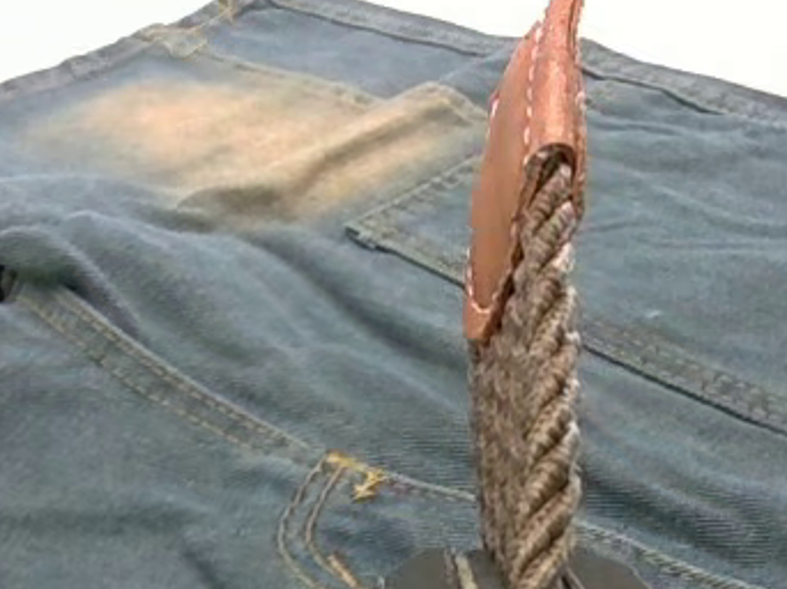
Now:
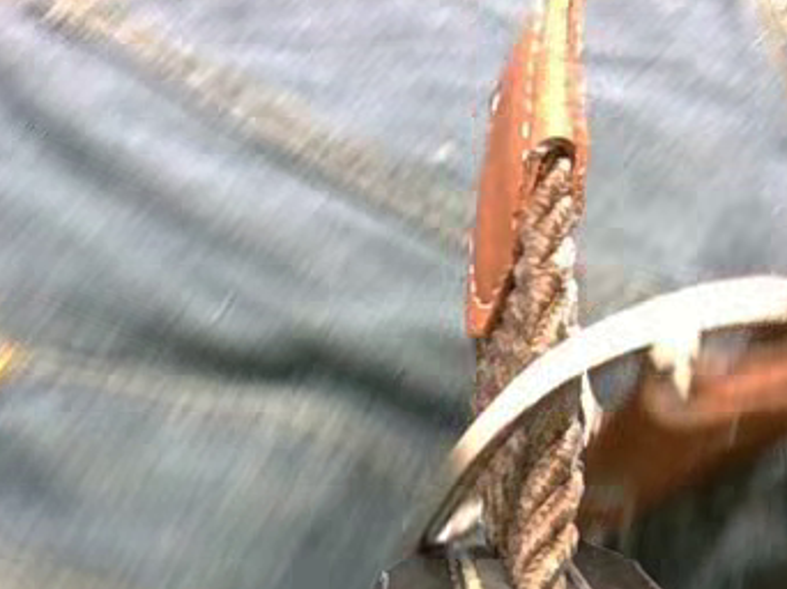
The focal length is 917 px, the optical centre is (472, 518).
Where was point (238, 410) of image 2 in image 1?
hidden
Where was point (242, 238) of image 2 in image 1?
hidden
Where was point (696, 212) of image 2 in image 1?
out of view
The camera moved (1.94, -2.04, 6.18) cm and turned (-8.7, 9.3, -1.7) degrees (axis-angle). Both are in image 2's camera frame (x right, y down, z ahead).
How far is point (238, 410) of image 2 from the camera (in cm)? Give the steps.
Same point in image 1: hidden, so can't triangulate
Depth ≈ 14.8 cm
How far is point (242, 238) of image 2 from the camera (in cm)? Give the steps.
Same point in image 1: hidden, so can't triangulate
Depth ≈ 17.4 cm
